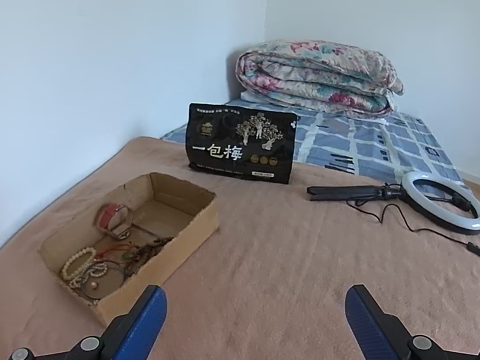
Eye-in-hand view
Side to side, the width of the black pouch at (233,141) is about 0.148 m.
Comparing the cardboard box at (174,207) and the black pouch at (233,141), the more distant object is the black pouch.
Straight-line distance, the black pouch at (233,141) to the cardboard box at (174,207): 0.187 m.
